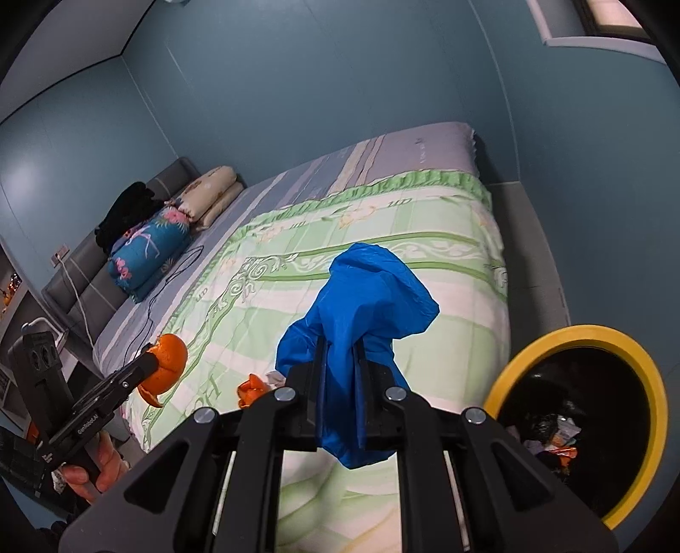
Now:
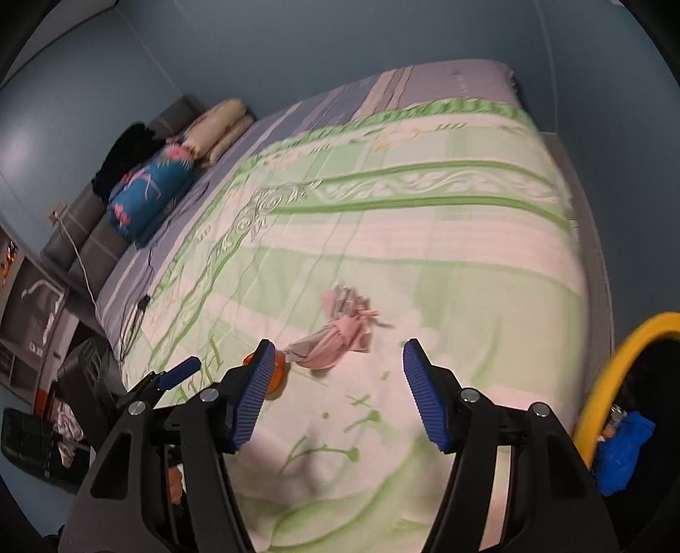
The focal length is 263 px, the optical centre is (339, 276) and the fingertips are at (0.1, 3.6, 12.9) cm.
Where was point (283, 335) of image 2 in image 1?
[267, 372]
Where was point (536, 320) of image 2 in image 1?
[442, 348]
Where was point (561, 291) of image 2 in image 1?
[469, 326]
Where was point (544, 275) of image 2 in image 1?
[452, 316]
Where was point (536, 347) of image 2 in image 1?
[441, 367]
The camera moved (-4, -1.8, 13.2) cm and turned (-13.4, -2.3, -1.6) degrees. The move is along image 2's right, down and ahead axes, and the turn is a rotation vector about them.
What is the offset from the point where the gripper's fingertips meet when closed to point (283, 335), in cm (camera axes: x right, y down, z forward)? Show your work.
Match in image 1: (267, 372)
Lens distortion: too large to triangulate
Depth by eye ≈ 35.1 cm
Right of the camera ≈ -7.7 cm
Down from the camera ≈ 8.3 cm
From the fingertips = (right, down, depth) - fingertips = (-7.7, 8.3, 35.1) - (0.1, 3.6, 12.9) = (-7.8, 4.7, 22.2) cm
Is that point where the fingertips would close? no
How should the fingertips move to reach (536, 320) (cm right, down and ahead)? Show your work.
Match in image 1: (442, 348)
Lens distortion: too large to triangulate
Depth by eye ≈ 19.6 cm
Right of the camera ≈ 18.8 cm
Down from the camera ≈ 4.2 cm
From the fingertips = (right, down, depth) - fingertips = (18.8, 4.2, 19.6) - (0.1, 3.6, 12.9) = (18.7, 0.6, 6.7) cm
Is that point where the fingertips would close? no
